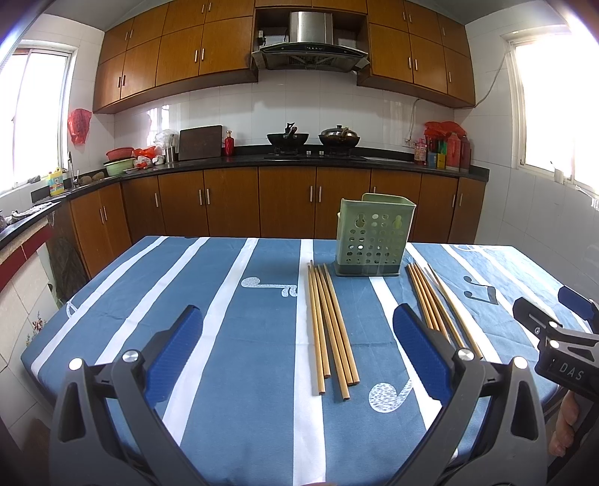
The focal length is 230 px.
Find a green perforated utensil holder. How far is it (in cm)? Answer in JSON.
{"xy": [373, 227], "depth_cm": 36.3}
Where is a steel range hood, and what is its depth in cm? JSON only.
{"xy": [310, 48], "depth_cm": 114.4}
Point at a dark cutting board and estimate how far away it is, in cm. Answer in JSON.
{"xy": [202, 142], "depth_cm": 170.8}
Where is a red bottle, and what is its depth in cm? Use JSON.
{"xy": [229, 142], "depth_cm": 171.7}
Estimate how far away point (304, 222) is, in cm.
153.7
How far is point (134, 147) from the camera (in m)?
1.711
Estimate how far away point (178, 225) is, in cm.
149.4
